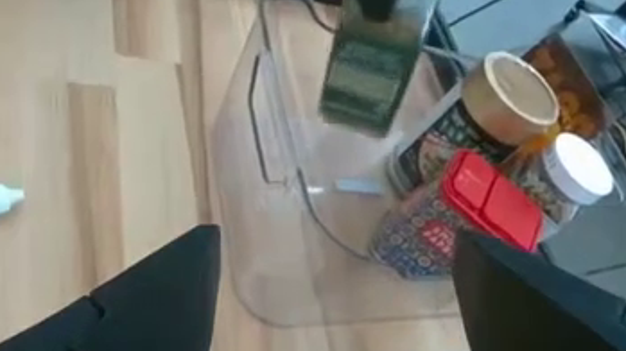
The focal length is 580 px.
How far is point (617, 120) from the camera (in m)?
2.38
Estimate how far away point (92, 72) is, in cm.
36.4
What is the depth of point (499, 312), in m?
0.09
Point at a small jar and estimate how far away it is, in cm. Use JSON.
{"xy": [564, 178], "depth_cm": 34.1}
